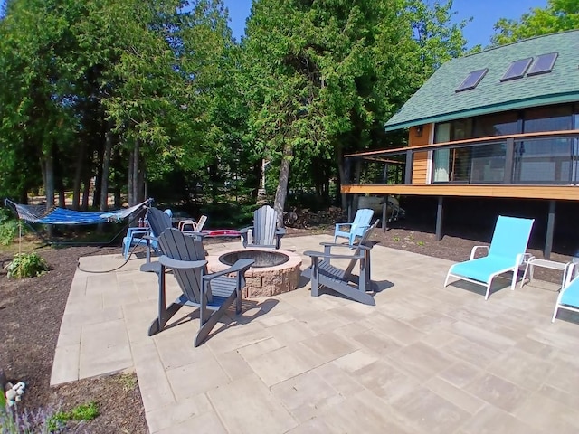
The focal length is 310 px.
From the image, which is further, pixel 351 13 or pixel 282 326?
pixel 351 13

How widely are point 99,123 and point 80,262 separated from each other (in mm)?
5818

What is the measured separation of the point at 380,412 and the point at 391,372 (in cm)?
48

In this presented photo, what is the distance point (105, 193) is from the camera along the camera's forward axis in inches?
373

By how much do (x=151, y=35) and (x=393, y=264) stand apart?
25.7 ft

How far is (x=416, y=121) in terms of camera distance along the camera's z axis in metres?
9.28

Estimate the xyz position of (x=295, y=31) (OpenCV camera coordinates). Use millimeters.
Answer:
(166, -5245, 8875)

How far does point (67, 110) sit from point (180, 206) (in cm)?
517

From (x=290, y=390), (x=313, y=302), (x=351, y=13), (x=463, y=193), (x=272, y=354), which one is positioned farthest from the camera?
(x=351, y=13)

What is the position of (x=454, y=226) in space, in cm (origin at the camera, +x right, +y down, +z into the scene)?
(460, 26, 877)

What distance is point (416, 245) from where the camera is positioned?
25.1 ft

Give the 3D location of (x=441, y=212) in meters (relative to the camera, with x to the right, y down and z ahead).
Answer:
(3.79, -0.10, 7.83)

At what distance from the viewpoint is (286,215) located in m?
11.3

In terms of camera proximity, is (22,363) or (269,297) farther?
(269,297)

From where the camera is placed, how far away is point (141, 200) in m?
9.46

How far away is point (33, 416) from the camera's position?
75.0 inches

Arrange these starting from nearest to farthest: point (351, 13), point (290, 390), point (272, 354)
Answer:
point (290, 390), point (272, 354), point (351, 13)

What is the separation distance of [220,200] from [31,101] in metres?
6.63

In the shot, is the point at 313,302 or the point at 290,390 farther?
the point at 313,302

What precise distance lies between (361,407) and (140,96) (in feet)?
26.9

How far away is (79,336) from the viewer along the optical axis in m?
2.95

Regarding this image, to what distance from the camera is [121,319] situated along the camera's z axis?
3.35m

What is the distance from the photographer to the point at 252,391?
217 cm
